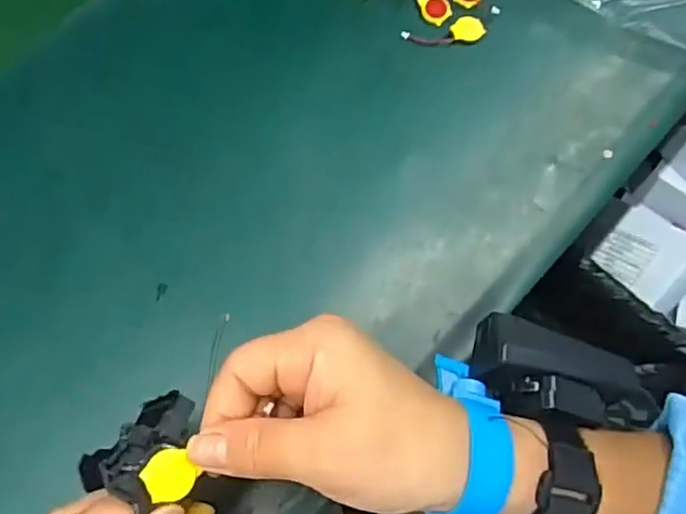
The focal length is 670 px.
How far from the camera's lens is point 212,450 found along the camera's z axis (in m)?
0.268

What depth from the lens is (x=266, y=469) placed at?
0.852ft

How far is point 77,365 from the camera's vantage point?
1.353ft

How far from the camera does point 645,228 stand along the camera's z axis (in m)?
0.655

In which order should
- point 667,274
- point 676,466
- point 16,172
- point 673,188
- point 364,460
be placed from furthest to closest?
point 673,188 > point 667,274 > point 16,172 > point 676,466 > point 364,460

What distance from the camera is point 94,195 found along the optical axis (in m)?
0.419

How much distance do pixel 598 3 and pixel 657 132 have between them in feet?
0.353

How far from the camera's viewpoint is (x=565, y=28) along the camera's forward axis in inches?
19.22

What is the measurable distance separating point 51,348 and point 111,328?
0.038m

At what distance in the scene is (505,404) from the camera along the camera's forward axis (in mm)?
307

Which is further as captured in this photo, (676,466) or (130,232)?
(130,232)

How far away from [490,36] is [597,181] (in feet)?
0.439

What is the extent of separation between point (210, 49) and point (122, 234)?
0.463 ft

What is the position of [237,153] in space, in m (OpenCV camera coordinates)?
(-0.073, -0.072, 0.456)

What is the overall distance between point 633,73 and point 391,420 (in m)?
0.338

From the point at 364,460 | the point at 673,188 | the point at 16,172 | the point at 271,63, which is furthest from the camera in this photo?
the point at 673,188

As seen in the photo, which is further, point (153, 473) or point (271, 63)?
point (271, 63)

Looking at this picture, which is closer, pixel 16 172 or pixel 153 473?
pixel 153 473

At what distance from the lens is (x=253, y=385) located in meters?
0.277

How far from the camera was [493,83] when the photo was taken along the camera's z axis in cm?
47.0

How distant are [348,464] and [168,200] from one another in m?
0.253

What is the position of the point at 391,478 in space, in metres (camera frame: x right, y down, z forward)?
(0.018, 0.083, 0.251)

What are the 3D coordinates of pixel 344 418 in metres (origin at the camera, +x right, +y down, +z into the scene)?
(0.000, 0.061, 0.254)
